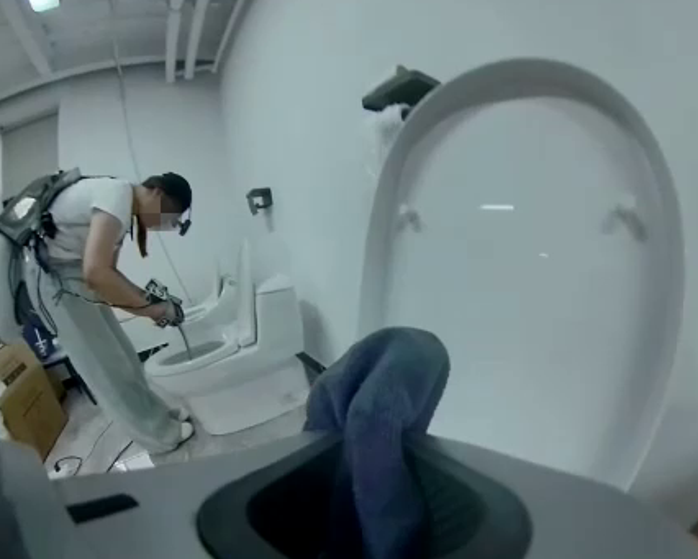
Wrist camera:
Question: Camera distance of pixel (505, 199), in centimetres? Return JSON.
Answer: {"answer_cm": 23.7}

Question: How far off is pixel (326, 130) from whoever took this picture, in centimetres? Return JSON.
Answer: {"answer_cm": 81.6}

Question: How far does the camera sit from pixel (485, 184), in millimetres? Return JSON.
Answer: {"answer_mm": 253}

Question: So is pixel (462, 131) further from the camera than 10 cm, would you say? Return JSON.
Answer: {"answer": true}

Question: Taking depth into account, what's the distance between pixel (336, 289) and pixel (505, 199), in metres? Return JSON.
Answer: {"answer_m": 0.796}

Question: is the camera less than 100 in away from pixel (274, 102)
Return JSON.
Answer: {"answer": true}

